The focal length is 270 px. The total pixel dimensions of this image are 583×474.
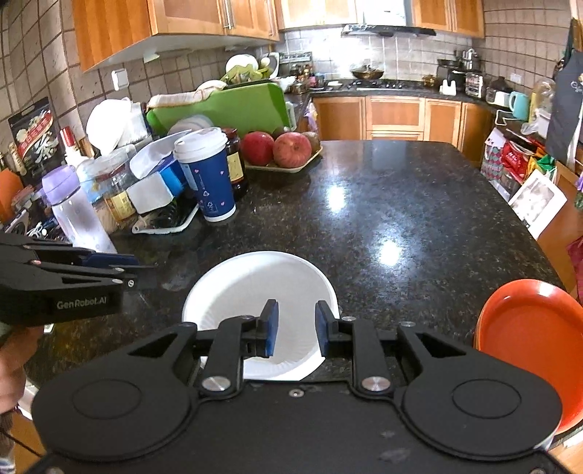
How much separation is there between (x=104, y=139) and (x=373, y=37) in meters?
3.028

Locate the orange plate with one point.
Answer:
(528, 342)

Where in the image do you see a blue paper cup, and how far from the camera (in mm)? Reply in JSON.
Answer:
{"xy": [206, 175], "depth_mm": 402}

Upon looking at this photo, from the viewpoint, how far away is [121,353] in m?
0.060

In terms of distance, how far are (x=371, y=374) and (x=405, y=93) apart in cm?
274.7

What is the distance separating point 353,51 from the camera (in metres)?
2.452

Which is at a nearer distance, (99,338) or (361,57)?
(99,338)

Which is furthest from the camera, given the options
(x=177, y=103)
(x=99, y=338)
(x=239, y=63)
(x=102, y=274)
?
(x=239, y=63)

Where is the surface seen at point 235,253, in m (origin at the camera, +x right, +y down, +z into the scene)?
(-0.093, 0.020, 0.392)

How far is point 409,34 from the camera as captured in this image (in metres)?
2.120

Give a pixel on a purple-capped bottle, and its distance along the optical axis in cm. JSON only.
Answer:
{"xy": [73, 207], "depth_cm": 29.7}

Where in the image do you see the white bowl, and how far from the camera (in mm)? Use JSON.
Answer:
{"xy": [260, 291], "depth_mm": 256}

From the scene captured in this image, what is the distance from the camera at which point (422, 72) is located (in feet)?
8.122

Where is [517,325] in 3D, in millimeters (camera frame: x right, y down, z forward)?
(246, 96, 221)

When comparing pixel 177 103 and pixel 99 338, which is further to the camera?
pixel 177 103

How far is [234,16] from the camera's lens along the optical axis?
1077 millimetres

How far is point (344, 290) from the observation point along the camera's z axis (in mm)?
318

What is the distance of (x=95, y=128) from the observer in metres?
0.399

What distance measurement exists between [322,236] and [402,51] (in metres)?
3.098

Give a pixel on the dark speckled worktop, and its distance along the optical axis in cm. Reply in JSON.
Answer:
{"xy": [400, 204], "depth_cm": 44.4}

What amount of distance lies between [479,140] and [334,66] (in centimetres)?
180.4

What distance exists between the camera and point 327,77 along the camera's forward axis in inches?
106.06
